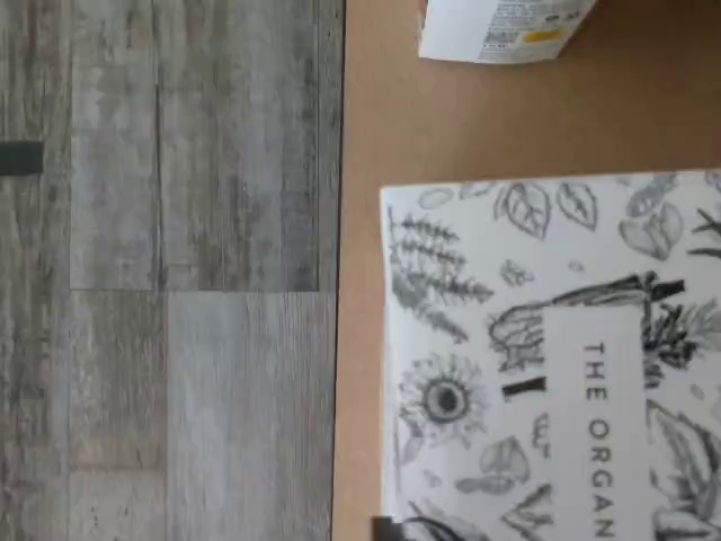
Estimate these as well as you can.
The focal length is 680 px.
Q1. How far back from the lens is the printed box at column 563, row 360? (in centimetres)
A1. 10.6

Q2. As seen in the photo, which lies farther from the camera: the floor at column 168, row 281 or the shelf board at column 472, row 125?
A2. floor

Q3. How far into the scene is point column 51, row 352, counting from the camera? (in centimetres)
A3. 37.0

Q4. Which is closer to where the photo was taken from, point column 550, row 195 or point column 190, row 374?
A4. point column 550, row 195

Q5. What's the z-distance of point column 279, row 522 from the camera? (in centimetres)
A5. 36.7

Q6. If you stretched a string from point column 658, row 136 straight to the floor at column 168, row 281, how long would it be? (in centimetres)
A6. 25.2

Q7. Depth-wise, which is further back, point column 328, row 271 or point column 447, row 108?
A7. point column 328, row 271

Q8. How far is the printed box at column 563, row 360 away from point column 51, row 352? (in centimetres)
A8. 33.4

